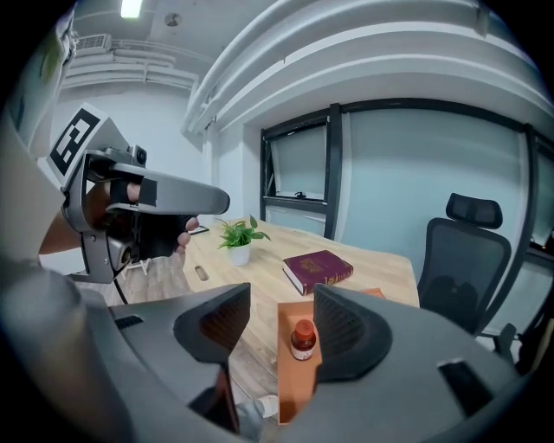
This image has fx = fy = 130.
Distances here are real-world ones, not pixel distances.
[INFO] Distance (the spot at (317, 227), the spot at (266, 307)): 102.3 centimetres
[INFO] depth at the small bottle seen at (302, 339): 16.5 centimetres
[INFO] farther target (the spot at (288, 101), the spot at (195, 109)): the spot at (195, 109)
